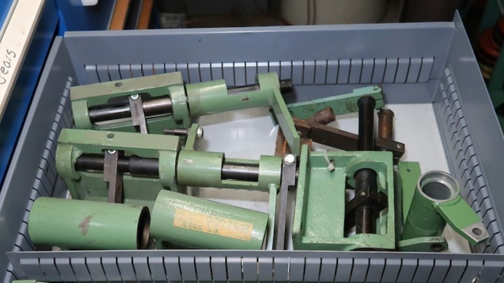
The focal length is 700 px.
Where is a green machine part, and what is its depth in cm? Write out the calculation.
Location: (160, 163)
Endpoints: (56, 159), (279, 176)
Size in the image = sqrt((279 - 56)^2 + (176 - 159)^2) = 224 px
Actual size: about 31.5 cm
Depth = focal length * actual size / size in the image = 700 * 31.5 / 224 = 98.4 cm
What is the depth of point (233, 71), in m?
1.11
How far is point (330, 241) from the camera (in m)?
0.90
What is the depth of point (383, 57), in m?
1.10
